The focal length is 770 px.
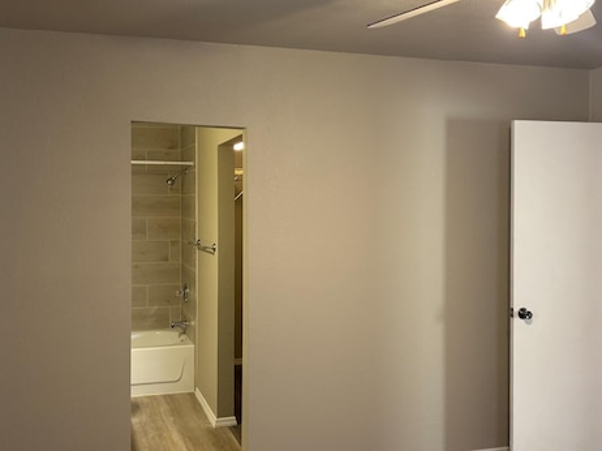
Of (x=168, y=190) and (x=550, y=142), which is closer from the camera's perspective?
(x=550, y=142)

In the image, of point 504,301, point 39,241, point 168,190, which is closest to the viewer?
point 39,241

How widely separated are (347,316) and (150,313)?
287 cm

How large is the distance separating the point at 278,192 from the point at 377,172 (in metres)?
0.58

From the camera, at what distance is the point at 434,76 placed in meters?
4.39

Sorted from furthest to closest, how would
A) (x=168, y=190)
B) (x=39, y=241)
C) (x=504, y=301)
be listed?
(x=168, y=190)
(x=504, y=301)
(x=39, y=241)

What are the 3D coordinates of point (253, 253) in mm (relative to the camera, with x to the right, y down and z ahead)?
(-253, 150, 4098)

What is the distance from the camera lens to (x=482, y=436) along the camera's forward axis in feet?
14.8

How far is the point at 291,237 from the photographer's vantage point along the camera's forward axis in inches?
164

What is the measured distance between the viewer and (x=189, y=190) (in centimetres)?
642

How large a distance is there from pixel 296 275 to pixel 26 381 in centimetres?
146

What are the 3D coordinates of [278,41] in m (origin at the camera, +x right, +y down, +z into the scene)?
(-0.11, -0.94, 3.96)

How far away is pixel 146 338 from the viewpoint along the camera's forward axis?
643 centimetres

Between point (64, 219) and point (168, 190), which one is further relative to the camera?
point (168, 190)

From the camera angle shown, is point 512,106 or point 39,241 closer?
point 39,241

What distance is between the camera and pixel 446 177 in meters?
4.43

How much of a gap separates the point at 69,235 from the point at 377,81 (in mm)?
1838

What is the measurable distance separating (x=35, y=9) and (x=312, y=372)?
2.26 meters

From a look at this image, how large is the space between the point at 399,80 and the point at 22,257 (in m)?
2.20

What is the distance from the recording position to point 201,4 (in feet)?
10.8

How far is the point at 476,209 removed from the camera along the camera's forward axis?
448 centimetres

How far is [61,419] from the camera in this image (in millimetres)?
3830

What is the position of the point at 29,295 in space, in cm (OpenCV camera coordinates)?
(-132, 34, 377)
